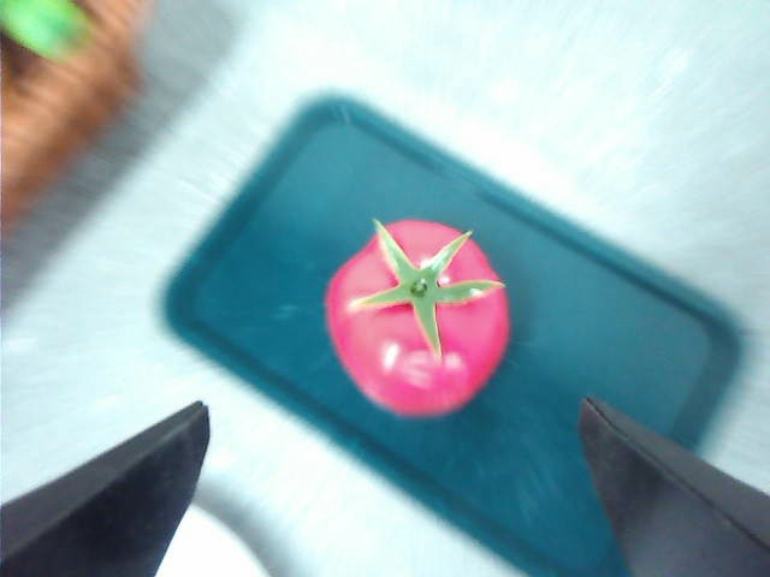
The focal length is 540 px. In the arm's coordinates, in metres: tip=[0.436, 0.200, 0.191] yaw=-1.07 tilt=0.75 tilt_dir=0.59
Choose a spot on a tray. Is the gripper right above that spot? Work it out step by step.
Tray: pixel (602, 362)
Going straight down, the gripper lands at: (419, 460)
Error right in the picture ≈ 0.091 m
Error up in the picture ≈ 0.047 m
Picture right, in the arm's axes = (cos(yaw), sin(yaw)) = (cos(-1.07), sin(-1.07)) = (0.480, -0.877)
Picture up, in the arm's axes = (-sin(yaw), cos(yaw)) = (0.877, 0.480)
Move = error right × picture right + error up × picture up = 0.091 × (0.480, -0.877) + 0.047 × (0.877, 0.480) = (0.085, -0.057) m
Target = tip + move = (0.436, 0.200) + (0.085, -0.057) = (0.521, 0.143) m
Length of the move = √(0.085² + (-0.057)²) = 0.102 m
Lined up (within 0.02 m)? 0.102 ≥ 0.02, so no
